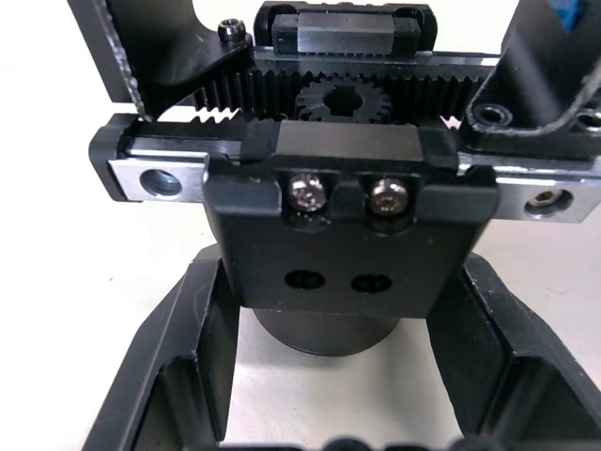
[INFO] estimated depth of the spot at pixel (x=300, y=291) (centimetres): 7
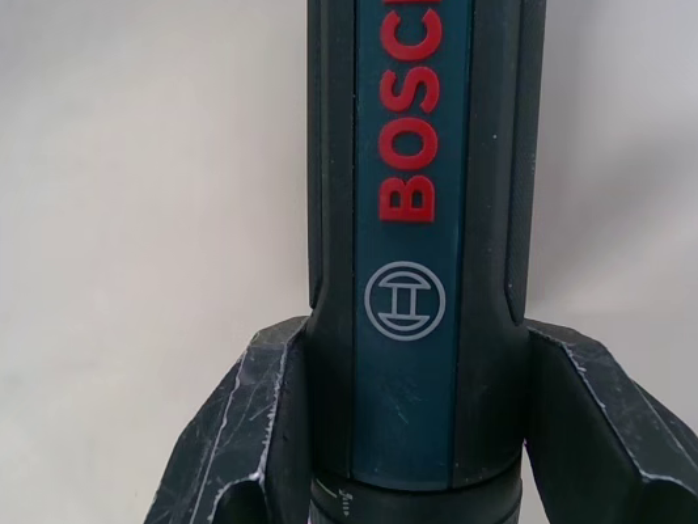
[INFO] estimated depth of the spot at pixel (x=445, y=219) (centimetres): 7
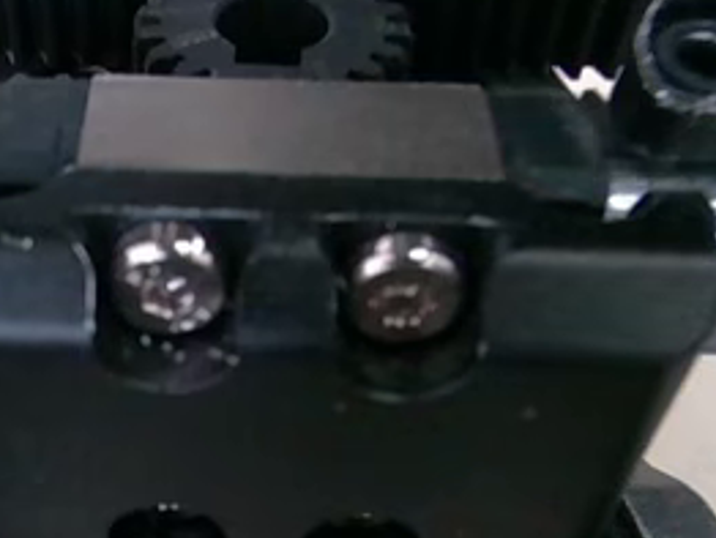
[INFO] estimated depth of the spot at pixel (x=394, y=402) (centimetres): 6
